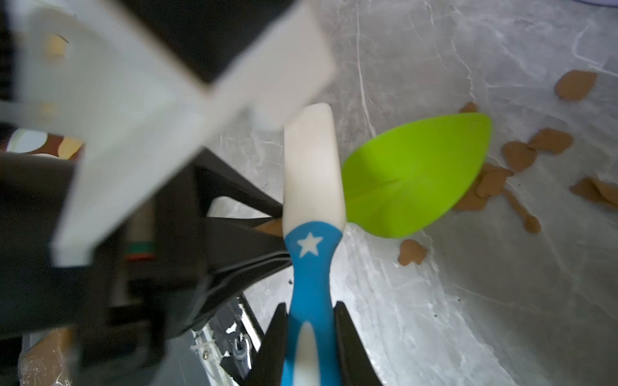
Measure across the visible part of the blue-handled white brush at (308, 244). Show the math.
Actual size ≈ 2.6 cm
Edge pixels: (285, 244), (337, 244)
Size in the image = 337 - 285 = 52 px
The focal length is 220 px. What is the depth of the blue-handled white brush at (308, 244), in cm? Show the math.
Depth = focal length × actual size / size in the image = 220 × 2.6 / 52 = 11.0 cm
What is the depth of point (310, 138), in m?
0.139
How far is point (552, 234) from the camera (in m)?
0.176
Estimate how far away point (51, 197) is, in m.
0.068
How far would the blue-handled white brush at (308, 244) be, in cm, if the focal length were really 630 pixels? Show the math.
Depth = focal length × actual size / size in the image = 630 × 2.6 / 52 = 31.5 cm
